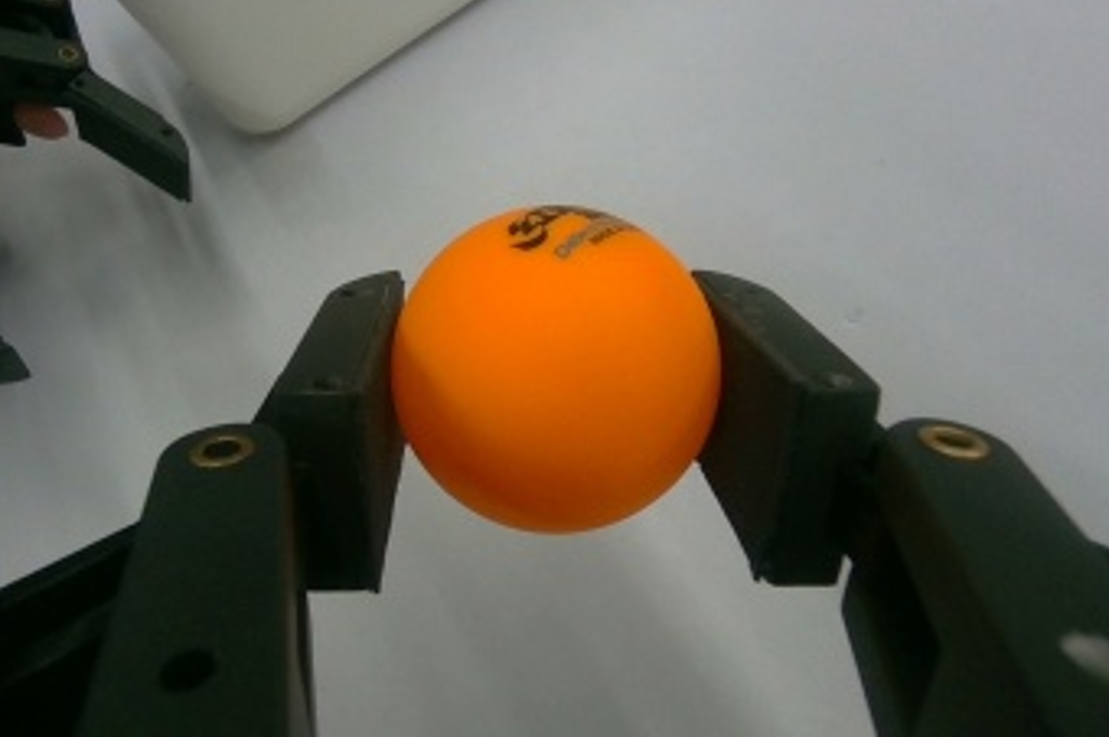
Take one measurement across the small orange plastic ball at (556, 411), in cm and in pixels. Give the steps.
Real span ~ 4.1 cm
Edges: (556, 210), (556, 533)
Apparent span = 533 - 210 = 323 px
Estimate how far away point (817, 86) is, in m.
0.22
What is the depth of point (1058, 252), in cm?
17.6
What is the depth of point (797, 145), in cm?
20.9
